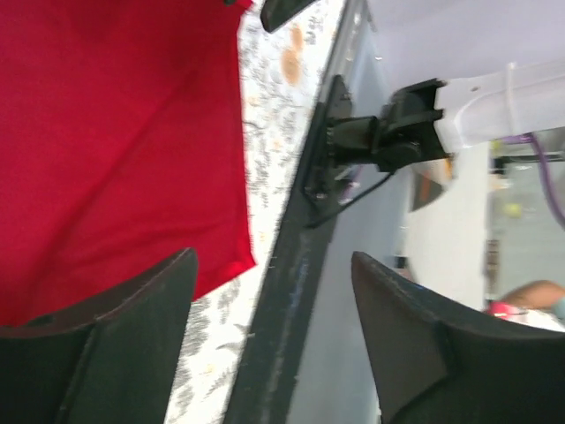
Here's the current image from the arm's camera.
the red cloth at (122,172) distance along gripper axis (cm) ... 7
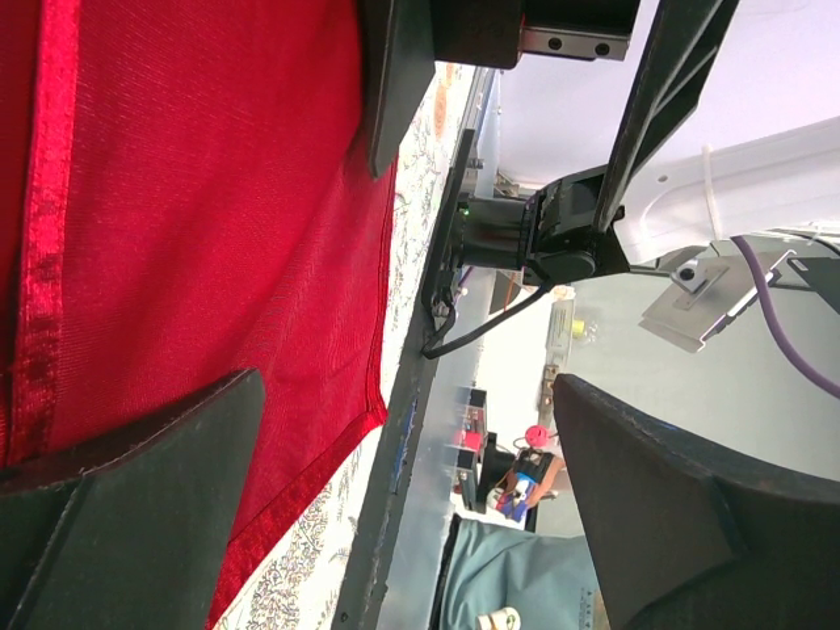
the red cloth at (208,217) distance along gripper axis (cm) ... 2
